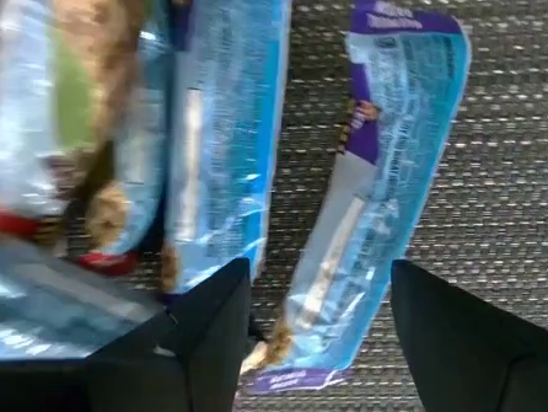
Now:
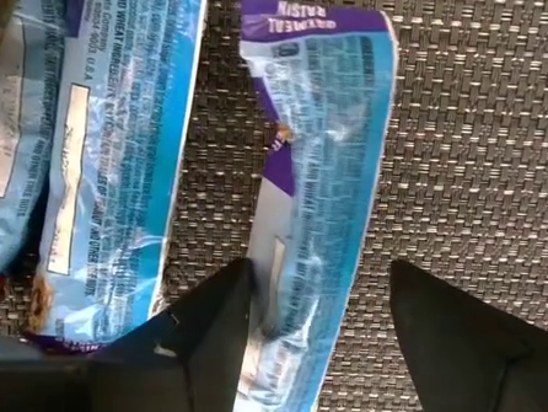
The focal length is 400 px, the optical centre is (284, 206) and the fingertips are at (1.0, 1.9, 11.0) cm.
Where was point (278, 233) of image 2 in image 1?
[360, 193]
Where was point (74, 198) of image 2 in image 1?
[194, 179]
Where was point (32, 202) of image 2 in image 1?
[159, 187]
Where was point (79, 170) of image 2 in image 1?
[197, 156]
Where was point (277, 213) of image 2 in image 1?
[356, 175]
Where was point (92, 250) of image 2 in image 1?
[212, 219]
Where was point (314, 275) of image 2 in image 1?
[387, 227]
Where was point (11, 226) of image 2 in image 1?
[146, 207]
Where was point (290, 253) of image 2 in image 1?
[368, 210]
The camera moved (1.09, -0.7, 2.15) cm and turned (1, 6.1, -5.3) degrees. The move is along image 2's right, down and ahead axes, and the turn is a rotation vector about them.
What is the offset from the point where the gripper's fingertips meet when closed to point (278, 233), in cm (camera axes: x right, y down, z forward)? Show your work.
Same point in image 1: (360, 193)
Lens distortion: small
With the camera's turn undone = (360, 193) rotated by (-1, -6.1, 5.3) degrees = (317, 205)
Parallax in x = 317 - 278 = 39 px
Pixels from centre = 317 - 284 = 33 px
Depth = (focal length × move right - pixels from centre × move ahead) / parallax = (400 × 1.09 - 33 × 2.15) / 39 = (436 - 70.95) / 39 = 365.05 / 39 = 9.4 cm
Right of the camera = (x - centre x) × depth / focal length = (278 - 284) × 9.4 / 400 = -0.1 cm
Down from the camera = (y - centre y) × depth / focal length = (233 - 206) × 9.4 / 400 = 0.6 cm
From the fingertips = (right, down, depth) - fingertips = (-0.1, 0.6, 9.4) - (1.0, 1.9, 11.0) = (-1.1, -1.3, -1.6) cm
Is that point where the fingertips would close? maybe
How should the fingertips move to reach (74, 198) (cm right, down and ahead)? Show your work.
Same point in image 1: (194, 179)
Lens distortion: small
With the camera's turn undone = (194, 179) rotated by (-1, -6.1, 5.3) degrees = (151, 175)
Parallax in x = 151 - 74 = 77 px
Pixels from centre = 151 - 284 = -133 px
Depth = (focal length × move right - pixels from centre × move ahead) / parallax = (400 × 1.09 - (-133) × 2.15) / 77 = (436 - (-285.95)) / 77 = 721.95 / 77 = 9.4 cm
Right of the camera = (x - centre x) × depth / focal length = (74 - 284) × 9.4 / 400 = -4.9 cm
Down from the camera = (y - centre y) × depth / focal length = (198 - 206) × 9.4 / 400 = -0.2 cm
From the fingertips = (right, down, depth) - fingertips = (-4.9, -0.2, 9.4) - (1.0, 1.9, 11.0) = (-5.9, -2.1, -1.6) cm
Is that point where the fingertips would close? no
